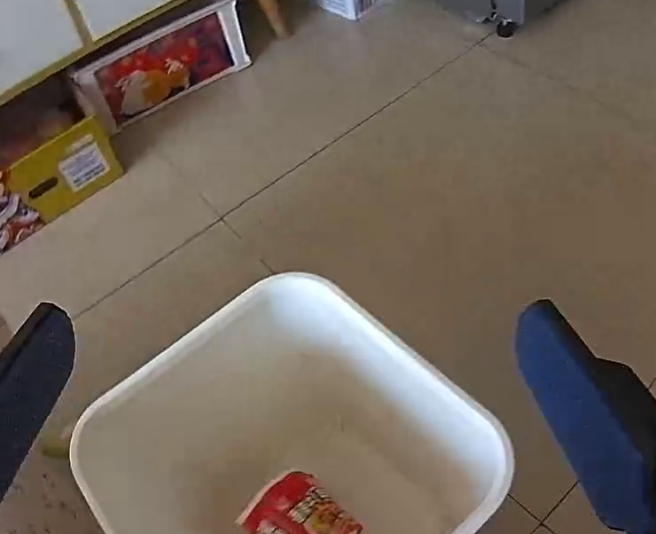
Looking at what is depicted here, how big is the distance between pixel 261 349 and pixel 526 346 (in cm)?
33.1

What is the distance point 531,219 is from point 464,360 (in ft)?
0.746

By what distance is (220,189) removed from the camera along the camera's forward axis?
83.5 centimetres

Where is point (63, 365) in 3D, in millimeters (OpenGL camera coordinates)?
(-53, -22, -102)

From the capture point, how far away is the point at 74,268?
77.5cm

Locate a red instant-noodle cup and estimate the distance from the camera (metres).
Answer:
(303, 524), 0.476 metres

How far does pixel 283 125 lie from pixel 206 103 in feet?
0.590

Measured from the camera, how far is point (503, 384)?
588mm

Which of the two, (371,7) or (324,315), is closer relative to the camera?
(324,315)

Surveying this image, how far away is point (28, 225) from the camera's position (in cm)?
81.7

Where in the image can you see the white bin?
[441, 404]

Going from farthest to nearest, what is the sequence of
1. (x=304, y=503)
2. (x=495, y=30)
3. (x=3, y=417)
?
(x=495, y=30), (x=304, y=503), (x=3, y=417)

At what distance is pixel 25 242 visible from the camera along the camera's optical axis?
2.696 ft

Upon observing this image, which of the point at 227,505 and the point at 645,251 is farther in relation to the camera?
the point at 645,251

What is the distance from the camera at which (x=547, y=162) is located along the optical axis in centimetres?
76.1

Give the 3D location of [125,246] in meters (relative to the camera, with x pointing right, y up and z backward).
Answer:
(-0.305, 0.024, -0.791)

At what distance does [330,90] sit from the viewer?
3.093ft

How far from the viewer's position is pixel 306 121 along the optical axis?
2.952 ft

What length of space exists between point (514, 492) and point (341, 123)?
2.055ft
